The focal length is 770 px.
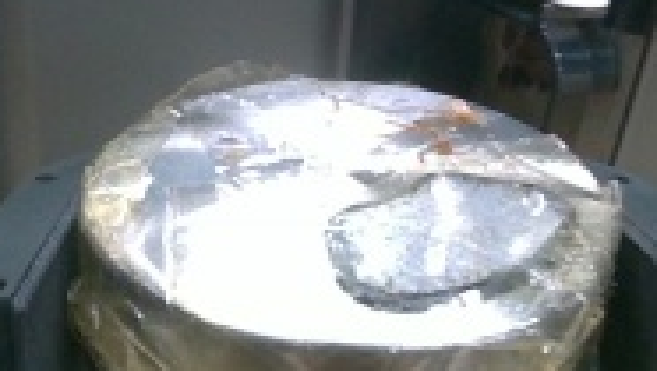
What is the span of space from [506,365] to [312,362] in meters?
0.017

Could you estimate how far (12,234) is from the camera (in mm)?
79

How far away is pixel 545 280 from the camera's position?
0.073 m

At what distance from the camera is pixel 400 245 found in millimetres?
75

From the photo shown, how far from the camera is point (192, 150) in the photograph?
0.291 feet

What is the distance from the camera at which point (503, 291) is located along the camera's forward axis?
71 mm

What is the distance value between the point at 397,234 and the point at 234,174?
2.0 centimetres

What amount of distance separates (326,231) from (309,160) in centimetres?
1.3

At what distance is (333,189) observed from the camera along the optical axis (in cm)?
8.2

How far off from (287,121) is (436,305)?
3.5cm

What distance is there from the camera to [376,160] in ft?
0.286

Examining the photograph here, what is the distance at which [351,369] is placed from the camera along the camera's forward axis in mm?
65

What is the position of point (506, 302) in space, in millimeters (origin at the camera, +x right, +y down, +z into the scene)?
(15, 10, 70)

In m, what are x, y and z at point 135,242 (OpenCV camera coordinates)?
(-0.019, 0.006, 0.074)

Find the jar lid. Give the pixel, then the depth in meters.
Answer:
[347, 266], 0.072 meters
